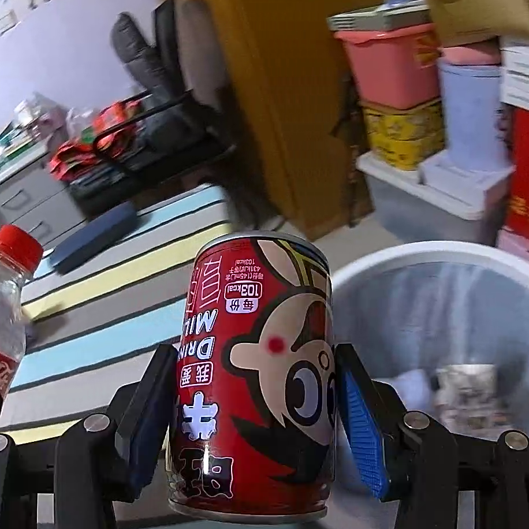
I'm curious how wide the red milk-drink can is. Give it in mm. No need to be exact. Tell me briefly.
Roughly 45 millimetres.
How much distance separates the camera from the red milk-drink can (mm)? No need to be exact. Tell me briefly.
Roughly 85 millimetres.
